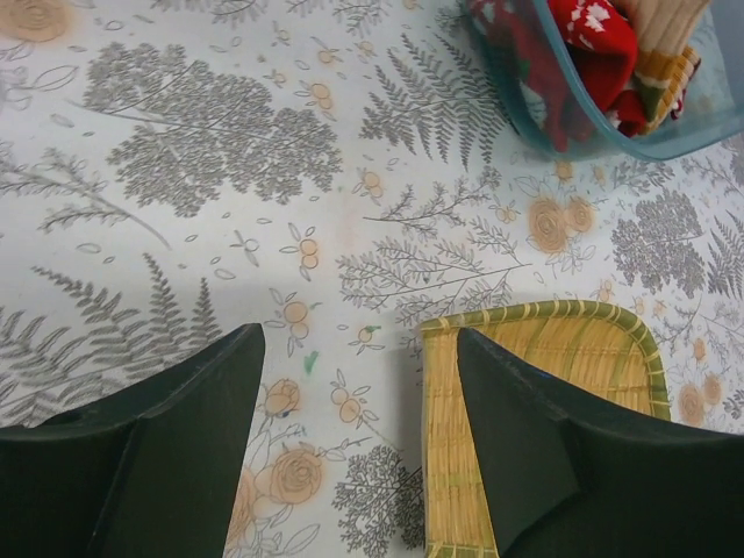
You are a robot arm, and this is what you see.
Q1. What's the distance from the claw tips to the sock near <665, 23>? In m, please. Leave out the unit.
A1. 0.307

